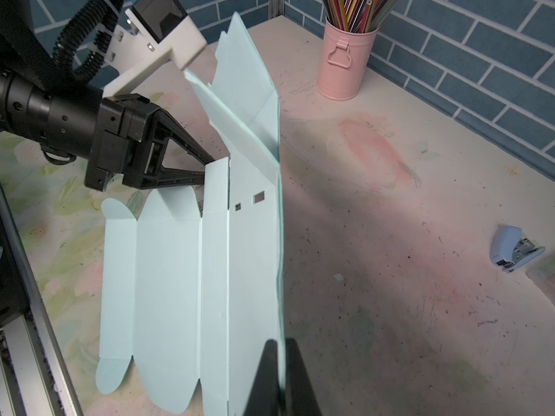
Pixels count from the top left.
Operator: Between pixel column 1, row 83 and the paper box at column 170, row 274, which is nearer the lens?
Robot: pixel column 1, row 83
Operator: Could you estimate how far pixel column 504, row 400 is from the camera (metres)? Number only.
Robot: 0.250
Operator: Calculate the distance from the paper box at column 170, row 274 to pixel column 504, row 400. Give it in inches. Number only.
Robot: 15.1
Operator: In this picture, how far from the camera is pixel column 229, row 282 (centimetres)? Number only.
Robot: 17.5
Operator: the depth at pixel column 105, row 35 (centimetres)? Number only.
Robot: 17.9
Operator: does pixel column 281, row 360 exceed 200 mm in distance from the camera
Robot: No
